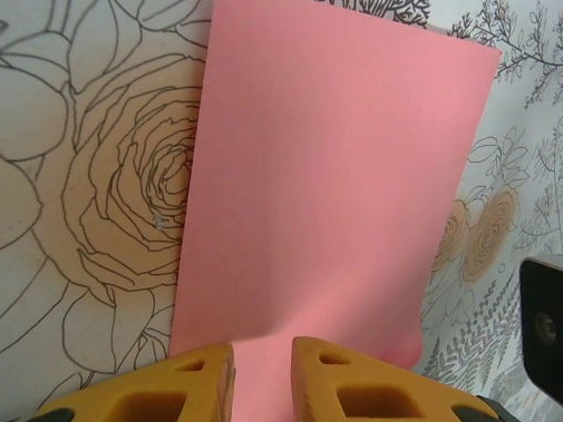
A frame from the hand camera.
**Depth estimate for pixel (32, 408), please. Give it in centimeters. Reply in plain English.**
From the lens, pixel (32, 408) is about 6.6 centimeters away.

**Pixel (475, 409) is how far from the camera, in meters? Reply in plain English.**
The depth of pixel (475, 409) is 0.065 meters.

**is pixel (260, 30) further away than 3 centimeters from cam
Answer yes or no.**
yes

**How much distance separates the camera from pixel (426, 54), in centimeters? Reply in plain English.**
The estimated depth of pixel (426, 54) from the camera is 9.8 centimeters.

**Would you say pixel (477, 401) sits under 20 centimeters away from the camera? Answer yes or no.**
yes

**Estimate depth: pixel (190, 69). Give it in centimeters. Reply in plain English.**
Pixel (190, 69) has a depth from the camera of 6.3 centimeters.

